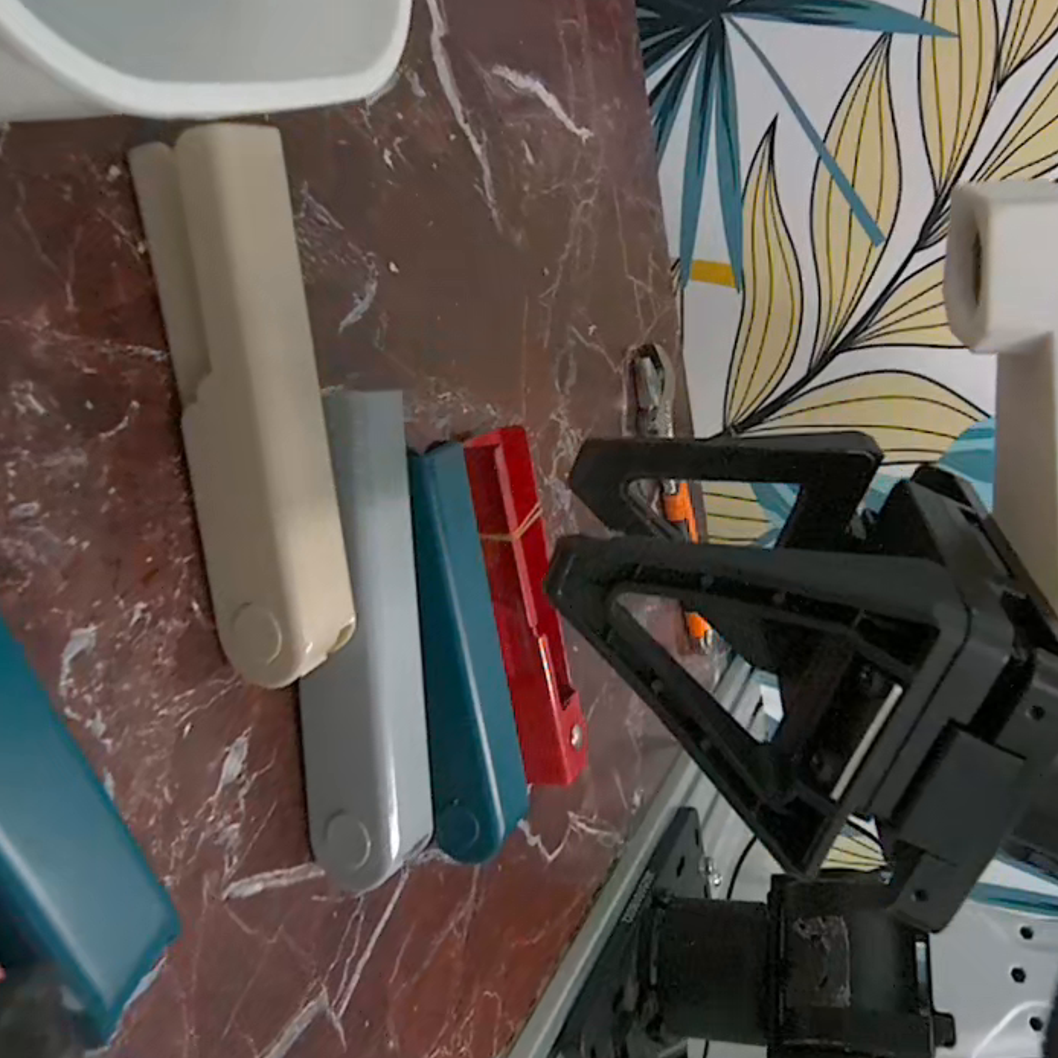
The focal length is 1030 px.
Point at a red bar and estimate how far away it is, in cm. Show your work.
Location: (505, 482)
Edges: (494, 430), (561, 785)
Size in pixels = sqrt((561 - 494)^2 + (785 - 430)^2) = 361 px
Real size ≈ 14.5 cm
Distance = focal length * real size / size in pixels = 1030 * 14.5 / 361 = 41.4 cm
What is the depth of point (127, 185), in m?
0.276
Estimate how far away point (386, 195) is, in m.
0.396
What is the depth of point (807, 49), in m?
0.737
